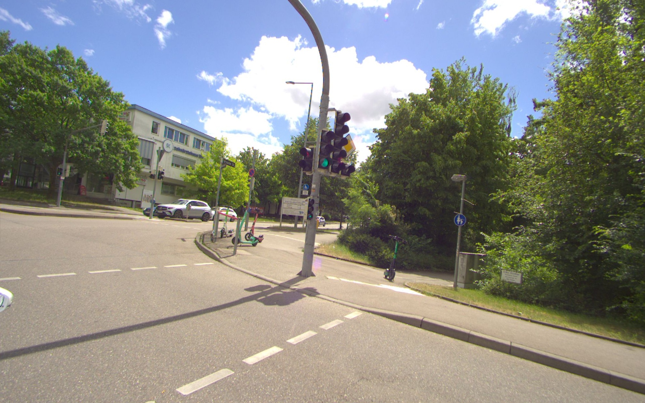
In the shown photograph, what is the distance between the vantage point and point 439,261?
67.4 ft

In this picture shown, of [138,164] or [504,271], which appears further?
[138,164]

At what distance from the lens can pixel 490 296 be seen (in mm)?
9874

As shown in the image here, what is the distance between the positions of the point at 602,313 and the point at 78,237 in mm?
14250

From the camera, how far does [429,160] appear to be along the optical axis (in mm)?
21810

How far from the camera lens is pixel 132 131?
3557 centimetres

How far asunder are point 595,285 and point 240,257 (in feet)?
31.3

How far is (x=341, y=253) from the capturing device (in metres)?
15.6

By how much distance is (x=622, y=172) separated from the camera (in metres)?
10.5

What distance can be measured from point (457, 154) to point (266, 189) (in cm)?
3841

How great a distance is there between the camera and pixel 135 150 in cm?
3010

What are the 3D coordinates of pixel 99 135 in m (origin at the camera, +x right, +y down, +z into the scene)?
(-17.74, -5.73, 26.21)

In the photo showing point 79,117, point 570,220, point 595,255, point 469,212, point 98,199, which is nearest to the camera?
point 595,255

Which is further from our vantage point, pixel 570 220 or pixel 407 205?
pixel 407 205

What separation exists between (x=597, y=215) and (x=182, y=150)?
42.0 metres

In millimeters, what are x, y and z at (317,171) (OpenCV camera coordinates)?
(-138, -826, 7343)

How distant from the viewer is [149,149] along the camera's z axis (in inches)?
1441

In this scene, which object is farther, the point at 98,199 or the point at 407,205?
the point at 98,199

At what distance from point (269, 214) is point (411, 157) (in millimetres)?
44267

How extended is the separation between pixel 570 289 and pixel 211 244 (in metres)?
10.3

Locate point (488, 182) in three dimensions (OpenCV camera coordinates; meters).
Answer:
(10.88, -1.80, 21.95)

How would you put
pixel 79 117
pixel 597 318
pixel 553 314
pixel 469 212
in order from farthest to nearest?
pixel 79 117, pixel 469 212, pixel 597 318, pixel 553 314

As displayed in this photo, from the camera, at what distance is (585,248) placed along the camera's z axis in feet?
27.9
